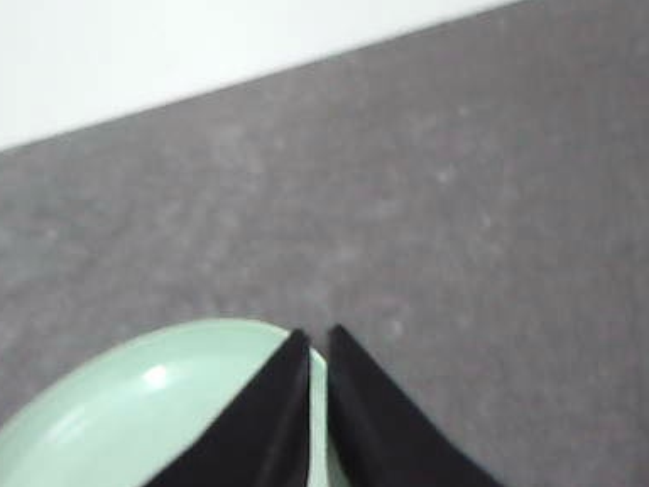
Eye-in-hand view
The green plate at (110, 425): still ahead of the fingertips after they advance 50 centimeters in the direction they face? No.
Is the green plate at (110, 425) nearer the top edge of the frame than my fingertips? No.
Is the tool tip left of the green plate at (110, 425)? No.
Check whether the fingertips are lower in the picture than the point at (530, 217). Yes.
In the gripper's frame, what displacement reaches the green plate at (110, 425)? 10.7 centimeters left, then 19.7 centimeters down, then 22.0 centimeters forward.
